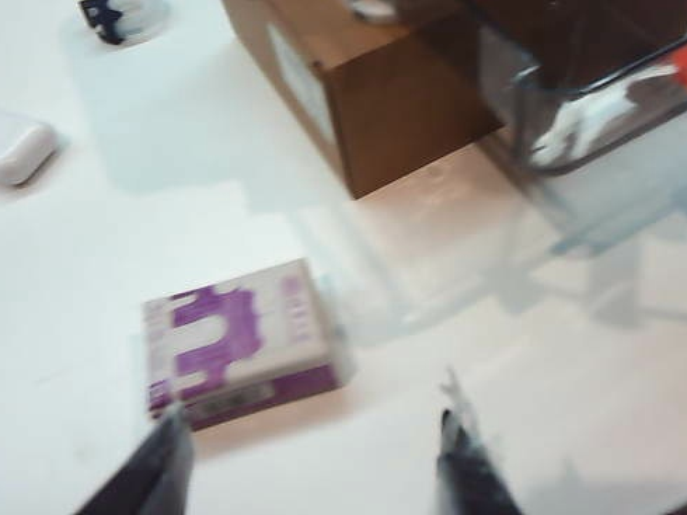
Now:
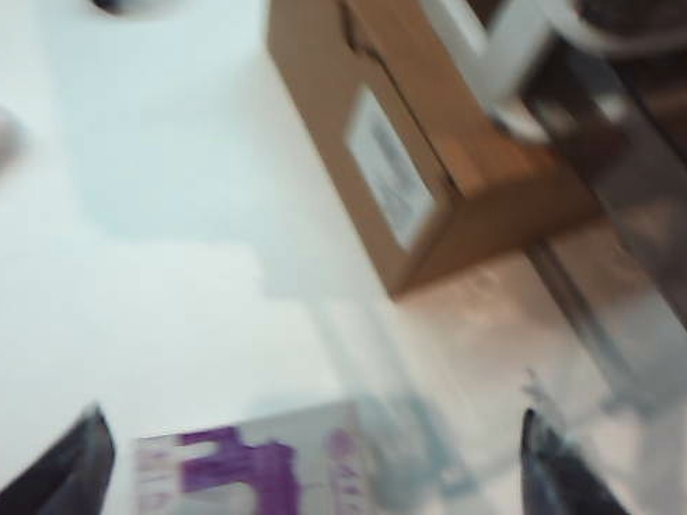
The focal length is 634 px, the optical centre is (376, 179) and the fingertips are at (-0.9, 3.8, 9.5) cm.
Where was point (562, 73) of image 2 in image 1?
out of view
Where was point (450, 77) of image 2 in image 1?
out of view
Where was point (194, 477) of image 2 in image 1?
[181, 318]
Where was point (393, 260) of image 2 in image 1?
[335, 158]
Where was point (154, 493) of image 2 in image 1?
[155, 331]
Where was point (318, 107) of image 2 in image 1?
[269, 64]
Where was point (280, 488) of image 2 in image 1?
[243, 317]
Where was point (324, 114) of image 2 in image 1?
[272, 67]
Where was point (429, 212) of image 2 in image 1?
[327, 99]
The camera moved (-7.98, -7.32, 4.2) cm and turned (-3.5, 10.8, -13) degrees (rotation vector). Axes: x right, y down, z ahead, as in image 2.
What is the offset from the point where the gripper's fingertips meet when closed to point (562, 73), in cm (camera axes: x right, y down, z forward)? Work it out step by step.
Same point in image 1: out of view, so can't triangulate
Depth by eye ≈ 23.5 cm
Right of the camera = (x − centre x) × depth / focal length = (562 − 376) × 23.5 / 634 = 6.9 cm
Down from the camera = (y − centre y) × depth / focal length = (73 − 179) × 23.5 / 634 = -3.9 cm
Offset = (right, down, depth) − fingertips = (6.9, -3.9, 23.5) − (-0.9, 3.8, 9.5) = (7.8, -7.7, 14.0) cm
Between the fingers? no
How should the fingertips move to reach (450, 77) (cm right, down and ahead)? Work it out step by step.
Same point in image 1: out of view, so can't triangulate
Depth by eye ≈ 24.6 cm
Right of the camera = (x − centre x) × depth / focal length = (450 − 376) × 24.6 / 634 = 2.9 cm
Down from the camera = (y − centre y) × depth / focal length = (77 − 179) × 24.6 / 634 = -4.0 cm
Offset = (right, down, depth) − fingertips = (2.9, -4.0, 24.6) − (-0.9, 3.8, 9.5) = (3.8, -7.8, 15.1) cm
Between the fingers? no
